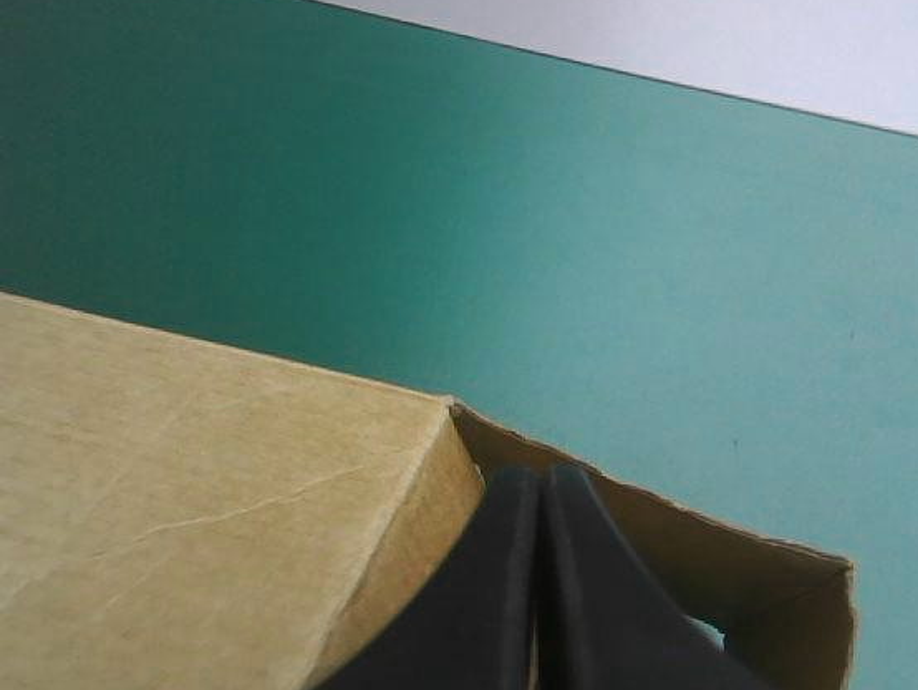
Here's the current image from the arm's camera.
What's the approach-axis offset to the teal-green cover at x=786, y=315 from the fingertips, in millimetres? Tell me briefly.
The teal-green cover is 306 mm ahead.
What's the sideways correction so the jaws line up with the teal-green cover, in millimetres? Tell me briefly.
Just about 135 mm right.
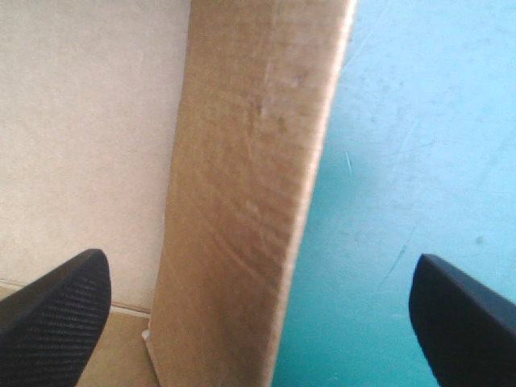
What's the approach-axis offset to the box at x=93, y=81 from the fingertips, in millimetres? Tell me briefly.
The box is 96 mm ahead.
What's the sideways correction so the jaws line up with the box, in millimetres? Tell me briefly.
Just about 81 mm left.
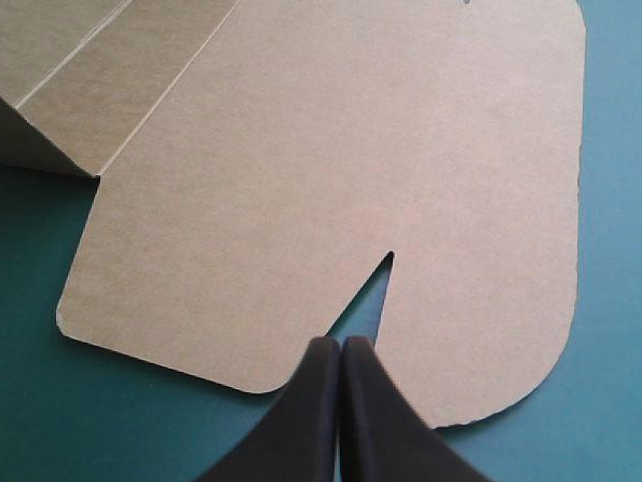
What's the approach-axis offset to the brown cut-board box at x=275, y=143 from the fingertips, in millimetres? Tell me briefly.
The brown cut-board box at x=275, y=143 is 248 mm ahead.
What's the sideways correction so the jaws line up with the brown cut-board box at x=275, y=143, in millimetres? Tell me briefly.
Just about 40 mm left.
